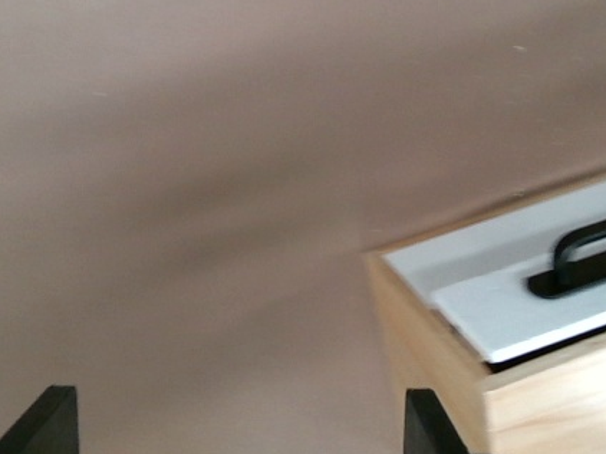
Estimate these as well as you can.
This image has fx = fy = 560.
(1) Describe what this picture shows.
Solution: A light wooden box with a white lid and a black handle sits on a plain brownish surface, with two dark gripper fingertips at the bottom edge.
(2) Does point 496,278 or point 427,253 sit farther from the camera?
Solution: Point 427,253
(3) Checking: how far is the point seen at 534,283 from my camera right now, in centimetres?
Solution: 39.6 cm
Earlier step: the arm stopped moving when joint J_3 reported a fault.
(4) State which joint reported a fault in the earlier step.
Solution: Joint J_3 reported the fault.
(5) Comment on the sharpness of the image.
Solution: Slightly blurry and soft.
